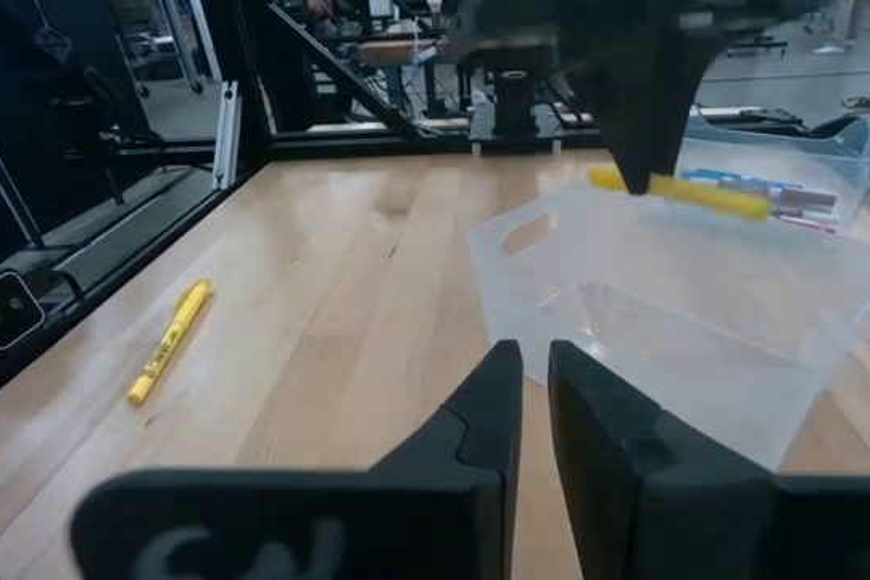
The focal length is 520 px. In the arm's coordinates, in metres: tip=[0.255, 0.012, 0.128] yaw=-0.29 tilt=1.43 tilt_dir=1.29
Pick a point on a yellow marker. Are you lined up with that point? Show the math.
Yellow marker: pixel (190, 300)
Spot straight below the gripper: below the image
Gap right in the image ≈ -0.244 m
Gap up in the image ≈ 0.263 m
Image right, in the arm's axes = (cos(yaw), sin(yaw)) = (cos(-0.29), sin(-0.29)) = (0.958, -0.286)
Image up, in the arm's axes = (-sin(yaw), cos(yaw)) = (0.286, 0.958)
Move = gap right * image right + gap up * image up = -0.244 * (0.958, -0.286) + 0.263 * (0.286, 0.958) = (-0.159, 0.322) m
Target = tip + move = (0.255, 0.012) + (-0.159, 0.322) = (0.096, 0.334) m
Distance to move = sqrt((-0.159)^2 + 0.322^2) = 0.359 m
Lined up (within 0.02 m)? 0.359 >= 0.02, so no
